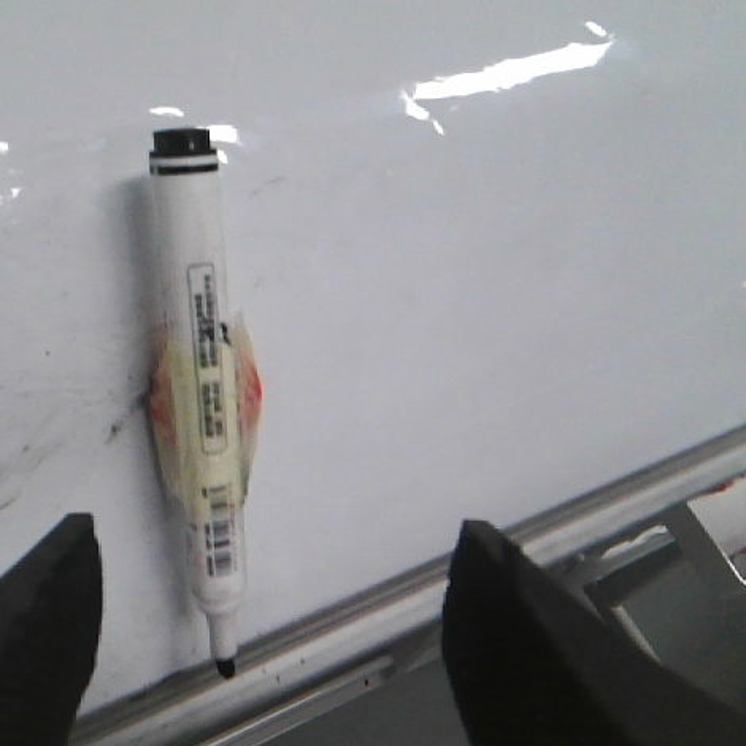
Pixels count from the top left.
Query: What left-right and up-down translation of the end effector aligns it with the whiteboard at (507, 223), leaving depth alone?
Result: 7.2cm right / 2.4cm up
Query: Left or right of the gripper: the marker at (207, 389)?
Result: Left
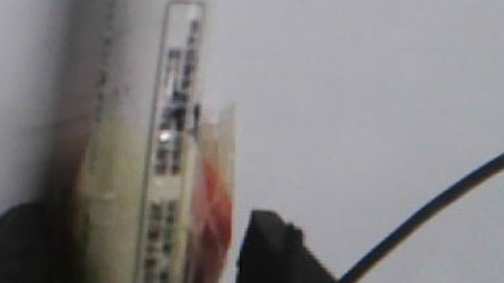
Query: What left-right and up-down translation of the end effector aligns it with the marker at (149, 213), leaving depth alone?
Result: 0.1cm right / 1.7cm up
